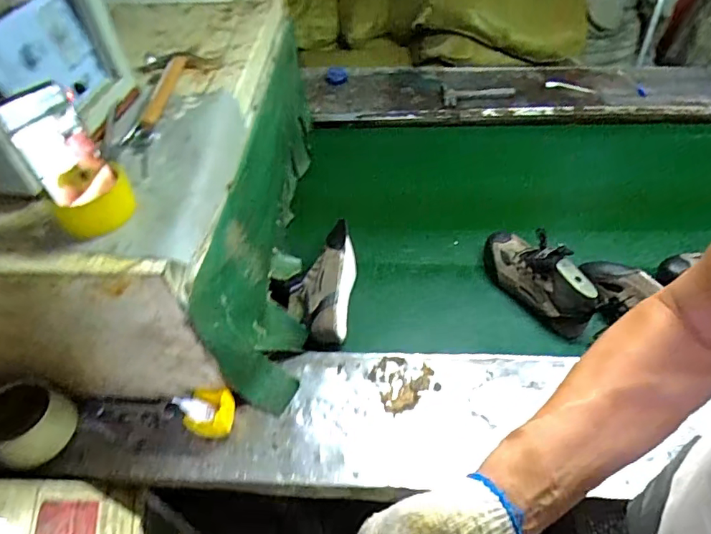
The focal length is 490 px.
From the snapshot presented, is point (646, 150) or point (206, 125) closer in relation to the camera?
point (206, 125)

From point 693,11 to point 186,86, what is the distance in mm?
2276

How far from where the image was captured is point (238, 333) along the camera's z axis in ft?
2.536

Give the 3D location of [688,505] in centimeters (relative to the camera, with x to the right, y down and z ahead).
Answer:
(32.3, 23.1, 47.7)

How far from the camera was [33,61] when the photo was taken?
27.36 inches

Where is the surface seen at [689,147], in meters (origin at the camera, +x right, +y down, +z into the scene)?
(0.913, -0.327, 1.347)

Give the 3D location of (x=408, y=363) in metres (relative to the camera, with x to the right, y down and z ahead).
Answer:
(0.092, 0.169, 0.864)

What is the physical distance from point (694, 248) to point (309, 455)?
876mm

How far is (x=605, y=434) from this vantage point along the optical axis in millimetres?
375

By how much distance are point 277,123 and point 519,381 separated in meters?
0.756

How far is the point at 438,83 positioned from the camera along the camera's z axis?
1.479 m

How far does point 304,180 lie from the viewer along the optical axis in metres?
1.282

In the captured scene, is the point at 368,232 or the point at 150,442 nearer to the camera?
the point at 150,442

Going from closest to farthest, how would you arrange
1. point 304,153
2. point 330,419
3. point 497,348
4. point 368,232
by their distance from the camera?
point 330,419 → point 497,348 → point 368,232 → point 304,153

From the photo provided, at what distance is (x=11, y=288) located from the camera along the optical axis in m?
0.616

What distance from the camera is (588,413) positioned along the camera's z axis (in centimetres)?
37.8

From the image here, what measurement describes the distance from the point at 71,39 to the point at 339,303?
0.607 meters

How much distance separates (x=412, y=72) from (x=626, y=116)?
0.592 m

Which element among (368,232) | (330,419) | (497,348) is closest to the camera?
(330,419)

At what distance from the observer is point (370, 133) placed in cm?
135.1

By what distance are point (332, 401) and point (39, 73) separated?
662 millimetres

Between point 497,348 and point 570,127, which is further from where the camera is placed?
point 570,127

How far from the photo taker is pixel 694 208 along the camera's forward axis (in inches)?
56.39
